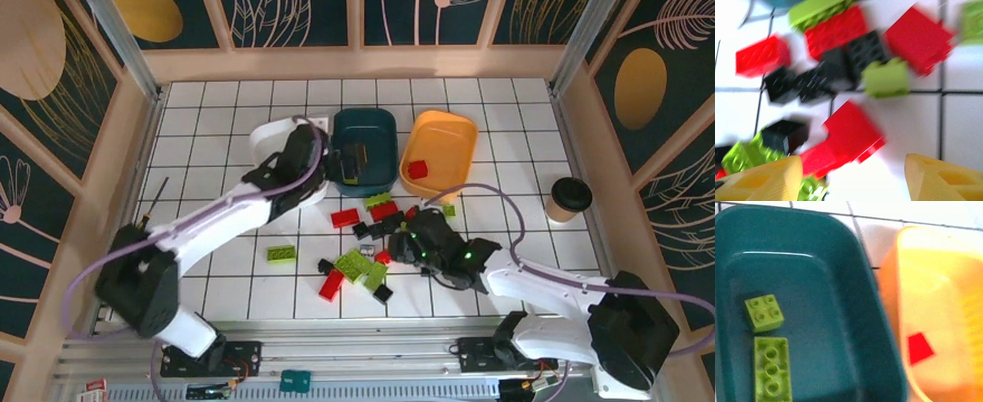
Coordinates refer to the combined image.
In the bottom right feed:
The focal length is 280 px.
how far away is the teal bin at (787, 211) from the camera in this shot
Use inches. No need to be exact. 12 in
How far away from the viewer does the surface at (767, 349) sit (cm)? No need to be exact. 26 cm
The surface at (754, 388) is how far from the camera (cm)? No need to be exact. 24 cm
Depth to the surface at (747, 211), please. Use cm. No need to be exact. 28 cm
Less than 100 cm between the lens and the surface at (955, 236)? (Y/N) Y
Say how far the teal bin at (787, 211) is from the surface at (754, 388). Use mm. 186 mm
